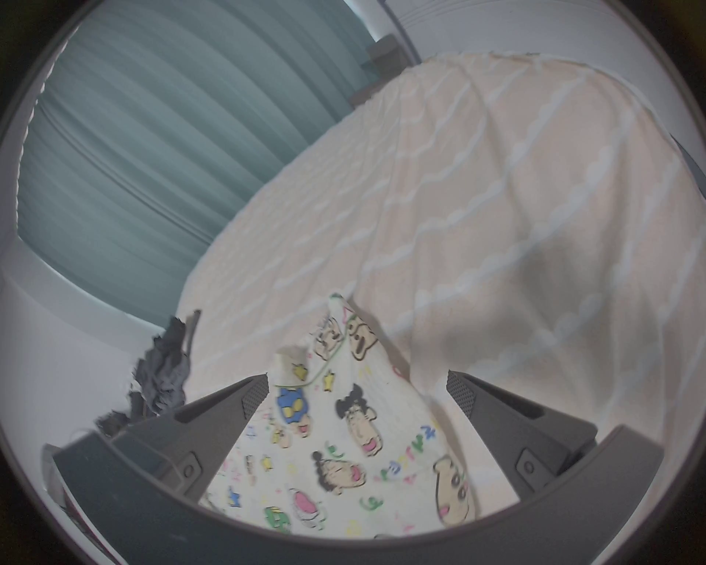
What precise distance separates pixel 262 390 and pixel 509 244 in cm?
21.9

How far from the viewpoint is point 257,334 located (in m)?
0.306

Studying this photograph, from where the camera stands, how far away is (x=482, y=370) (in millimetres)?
120

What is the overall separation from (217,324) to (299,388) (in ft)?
1.257

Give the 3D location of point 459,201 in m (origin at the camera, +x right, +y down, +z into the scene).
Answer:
(0.121, -0.093, 0.190)

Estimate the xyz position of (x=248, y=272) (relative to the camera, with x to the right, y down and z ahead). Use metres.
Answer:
(-0.271, -0.029, 0.457)

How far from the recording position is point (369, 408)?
15.6 centimetres

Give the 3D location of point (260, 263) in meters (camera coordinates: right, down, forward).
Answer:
(-0.224, -0.046, 0.433)

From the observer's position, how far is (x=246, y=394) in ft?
0.232

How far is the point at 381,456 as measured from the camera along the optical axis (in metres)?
0.129

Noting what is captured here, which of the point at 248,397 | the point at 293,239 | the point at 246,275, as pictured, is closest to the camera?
the point at 248,397

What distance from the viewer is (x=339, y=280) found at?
251 mm

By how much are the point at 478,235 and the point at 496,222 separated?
0.076 ft

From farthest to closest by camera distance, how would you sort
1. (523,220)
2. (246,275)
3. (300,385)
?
(246,275) > (300,385) > (523,220)

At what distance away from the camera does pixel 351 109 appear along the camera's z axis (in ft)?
3.138

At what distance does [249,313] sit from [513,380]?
415mm

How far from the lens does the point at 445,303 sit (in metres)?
0.159

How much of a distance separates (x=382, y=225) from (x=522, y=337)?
193 mm

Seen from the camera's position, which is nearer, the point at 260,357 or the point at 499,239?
the point at 499,239

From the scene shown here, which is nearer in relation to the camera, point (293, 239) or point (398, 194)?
point (398, 194)

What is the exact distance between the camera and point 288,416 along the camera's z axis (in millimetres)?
187

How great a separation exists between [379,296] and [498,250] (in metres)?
0.126

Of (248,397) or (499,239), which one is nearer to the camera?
(248,397)
